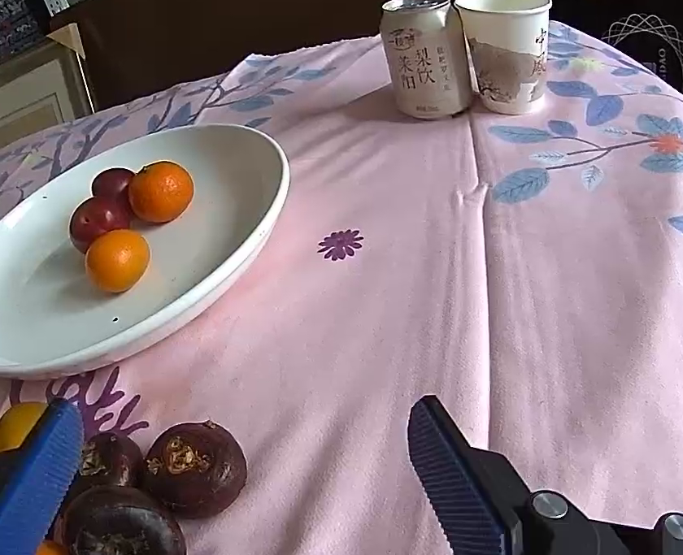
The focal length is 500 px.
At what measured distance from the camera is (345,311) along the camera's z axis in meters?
0.244

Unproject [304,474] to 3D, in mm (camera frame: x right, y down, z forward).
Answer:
(-12, 76, 183)

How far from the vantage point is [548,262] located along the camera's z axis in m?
0.235

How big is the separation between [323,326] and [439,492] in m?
0.147

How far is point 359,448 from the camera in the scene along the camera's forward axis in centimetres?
18.8

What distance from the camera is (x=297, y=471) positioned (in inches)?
7.26

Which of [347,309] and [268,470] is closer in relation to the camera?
[268,470]

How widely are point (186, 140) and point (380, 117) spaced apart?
6.28 inches

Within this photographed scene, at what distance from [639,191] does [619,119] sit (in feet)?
0.292

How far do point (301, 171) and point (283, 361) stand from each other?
0.170 m

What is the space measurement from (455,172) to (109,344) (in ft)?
0.749

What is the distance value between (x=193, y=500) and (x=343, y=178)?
23.3cm

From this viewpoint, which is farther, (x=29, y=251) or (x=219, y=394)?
(x=29, y=251)

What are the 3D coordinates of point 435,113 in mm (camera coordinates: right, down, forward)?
(76, -125, 370)

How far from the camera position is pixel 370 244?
27.8 cm

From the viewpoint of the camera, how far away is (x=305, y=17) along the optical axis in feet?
3.354

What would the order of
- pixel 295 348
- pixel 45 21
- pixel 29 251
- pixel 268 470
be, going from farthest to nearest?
pixel 45 21 > pixel 29 251 > pixel 295 348 > pixel 268 470

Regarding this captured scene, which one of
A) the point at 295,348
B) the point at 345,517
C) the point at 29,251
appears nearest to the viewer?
the point at 345,517

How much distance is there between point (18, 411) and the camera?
186mm

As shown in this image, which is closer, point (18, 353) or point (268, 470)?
point (268, 470)

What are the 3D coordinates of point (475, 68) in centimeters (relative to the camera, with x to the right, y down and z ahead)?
(10.7, -15.6, 35.1)

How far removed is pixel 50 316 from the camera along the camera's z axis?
0.279m

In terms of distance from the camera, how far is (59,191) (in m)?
0.375
